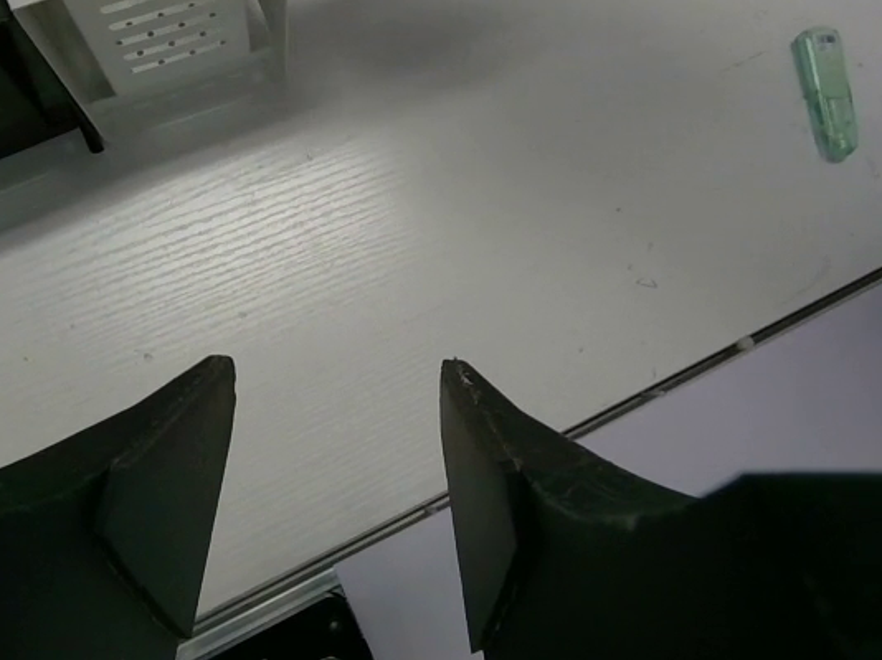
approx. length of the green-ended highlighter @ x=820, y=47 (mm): 87
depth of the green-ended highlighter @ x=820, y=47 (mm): 407
